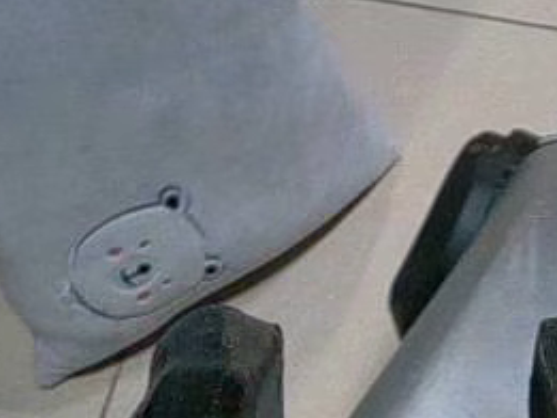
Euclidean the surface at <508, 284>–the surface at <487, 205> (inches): 3
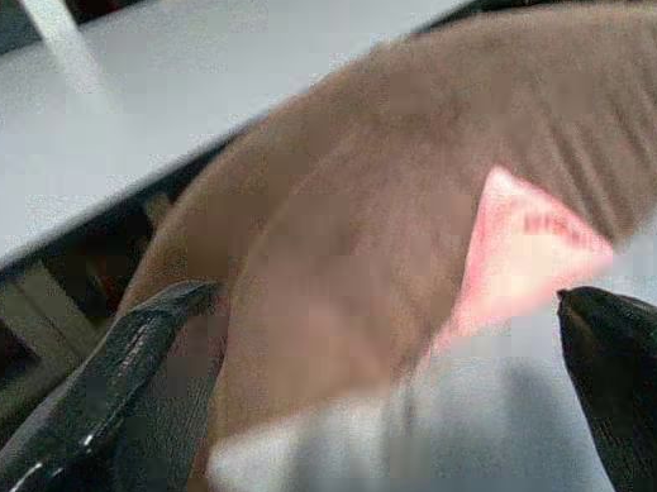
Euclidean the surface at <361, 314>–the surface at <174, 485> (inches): 12
